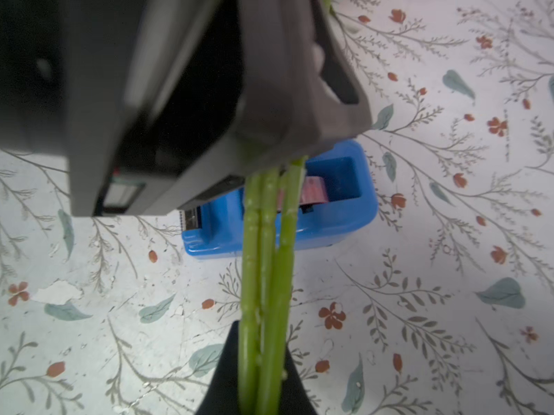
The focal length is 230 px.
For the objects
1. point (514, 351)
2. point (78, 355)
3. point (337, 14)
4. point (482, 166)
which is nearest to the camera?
point (78, 355)

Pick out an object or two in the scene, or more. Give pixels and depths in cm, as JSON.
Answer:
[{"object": "blue dispenser", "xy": [339, 215], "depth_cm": 12.8}, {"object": "tape", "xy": [314, 188], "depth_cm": 13.0}]

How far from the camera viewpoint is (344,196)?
146 millimetres

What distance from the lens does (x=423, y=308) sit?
17.1cm

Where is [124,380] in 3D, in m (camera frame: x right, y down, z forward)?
(-0.097, 0.102, 0.140)

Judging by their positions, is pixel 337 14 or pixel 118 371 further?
pixel 337 14

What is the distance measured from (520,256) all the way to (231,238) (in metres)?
0.209

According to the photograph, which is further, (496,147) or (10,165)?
(496,147)

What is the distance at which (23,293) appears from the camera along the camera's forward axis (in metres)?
0.143

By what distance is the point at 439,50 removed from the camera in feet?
0.731

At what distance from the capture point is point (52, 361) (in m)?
0.137

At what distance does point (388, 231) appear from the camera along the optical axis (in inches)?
7.10

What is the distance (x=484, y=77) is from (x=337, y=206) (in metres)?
0.205

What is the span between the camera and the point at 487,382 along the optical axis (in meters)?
0.166

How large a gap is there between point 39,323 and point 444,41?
1.266ft

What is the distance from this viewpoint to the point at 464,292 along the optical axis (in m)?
0.177

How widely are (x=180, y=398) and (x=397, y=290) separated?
0.158 metres

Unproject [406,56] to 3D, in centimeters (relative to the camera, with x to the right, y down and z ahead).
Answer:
(11.4, -12.6, 21.8)
